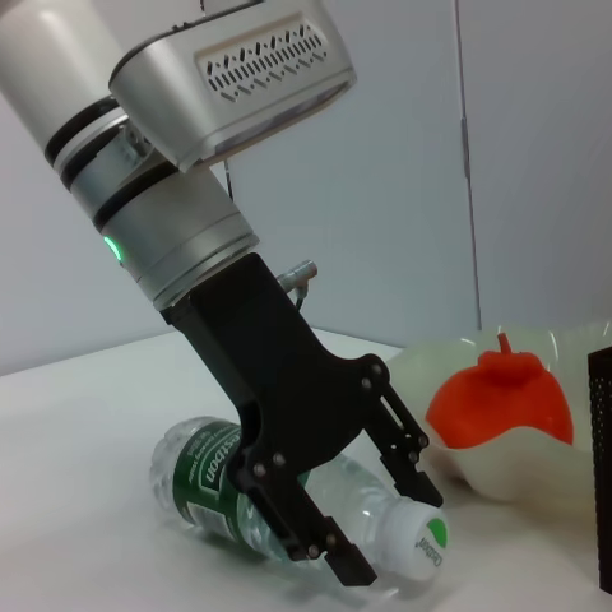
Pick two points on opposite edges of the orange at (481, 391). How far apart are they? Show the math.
True size ≈ 7.2 cm
Opposite edges: (435, 394), (561, 388)
Apparent size = √((561 − 435)² + (394 − 388)²) = 126 px
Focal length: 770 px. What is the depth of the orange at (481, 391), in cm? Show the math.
Depth = focal length × true size ÷ apparent size = 770 × 7.2 ÷ 126 = 44.0 cm
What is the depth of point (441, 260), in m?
0.675
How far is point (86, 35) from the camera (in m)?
0.299
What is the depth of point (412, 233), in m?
0.698
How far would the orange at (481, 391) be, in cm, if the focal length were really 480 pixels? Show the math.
Depth = focal length × true size ÷ apparent size = 480 × 7.2 ÷ 126 = 27.4 cm
